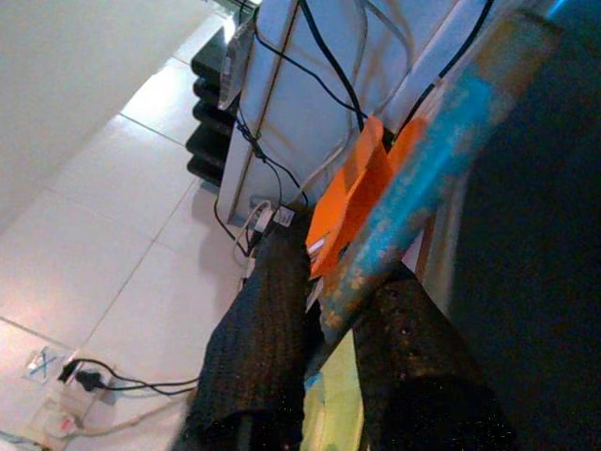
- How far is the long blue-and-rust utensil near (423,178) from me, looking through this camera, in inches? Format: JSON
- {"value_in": 2.5}
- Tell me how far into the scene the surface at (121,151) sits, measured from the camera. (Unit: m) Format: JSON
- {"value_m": 0.938}
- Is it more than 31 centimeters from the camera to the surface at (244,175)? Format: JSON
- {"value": true}
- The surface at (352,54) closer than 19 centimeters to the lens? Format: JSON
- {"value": false}
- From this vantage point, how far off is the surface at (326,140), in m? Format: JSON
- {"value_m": 0.574}
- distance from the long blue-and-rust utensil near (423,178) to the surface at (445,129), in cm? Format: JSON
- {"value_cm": 0.9}
